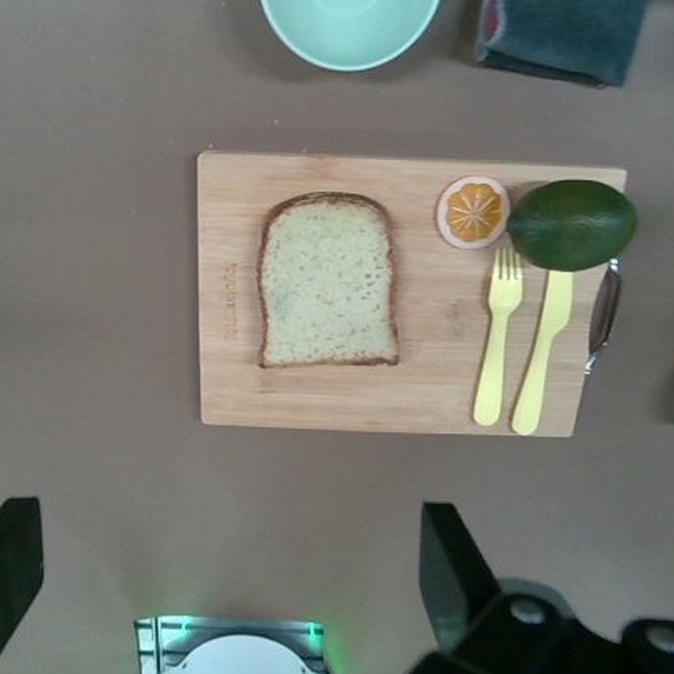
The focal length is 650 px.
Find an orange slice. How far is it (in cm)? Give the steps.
Position in the image: (472, 206)
Opposite edges: (472, 177), (472, 247)
Span in pixels = 247 − 177 = 70 px
Real span ≈ 5.5 cm
Depth = focal length × real span / span in pixels = 650 × 5.5 / 70 = 51.1 cm
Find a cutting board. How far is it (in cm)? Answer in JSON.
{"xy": [421, 396], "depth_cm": 56.0}
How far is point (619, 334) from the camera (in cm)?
54.8
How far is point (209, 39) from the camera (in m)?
0.481
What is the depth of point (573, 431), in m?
0.579
